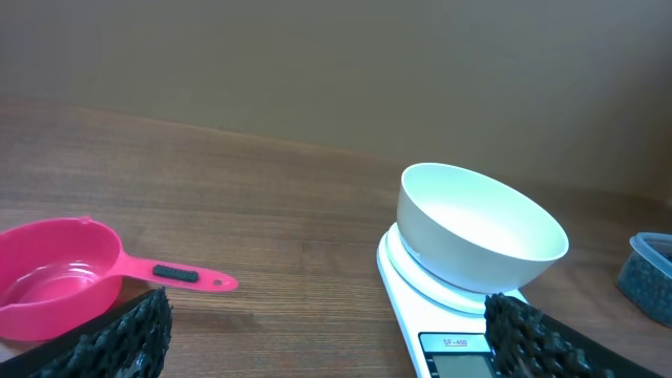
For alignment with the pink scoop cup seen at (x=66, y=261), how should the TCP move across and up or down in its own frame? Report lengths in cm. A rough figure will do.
To center the pink scoop cup seen at (x=66, y=261) on the tool axis, the gripper moves 22 cm left and 10 cm down.
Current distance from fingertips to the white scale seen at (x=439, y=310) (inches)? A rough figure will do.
The white scale seen at (x=439, y=310) is 10 in away.
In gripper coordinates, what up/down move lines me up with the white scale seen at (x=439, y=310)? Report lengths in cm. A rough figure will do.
For the arm to point straight at the white scale seen at (x=439, y=310), its up/down shift in the gripper's frame is 17 cm down.
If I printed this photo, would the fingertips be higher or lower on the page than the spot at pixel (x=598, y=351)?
The fingertips are higher in the photo.
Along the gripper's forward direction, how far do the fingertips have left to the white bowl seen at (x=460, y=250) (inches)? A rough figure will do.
About 6 in, forward only.
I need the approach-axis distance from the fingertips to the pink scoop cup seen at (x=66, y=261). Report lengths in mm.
150 mm or so.
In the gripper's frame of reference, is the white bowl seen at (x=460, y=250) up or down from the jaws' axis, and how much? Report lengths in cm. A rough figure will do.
In the end effector's frame, the vertical correction needed to align with the white bowl seen at (x=460, y=250) is 10 cm down.
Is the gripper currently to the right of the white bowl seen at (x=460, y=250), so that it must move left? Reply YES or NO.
NO
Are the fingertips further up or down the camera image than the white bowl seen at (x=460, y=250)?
The fingertips are further down in the camera image.
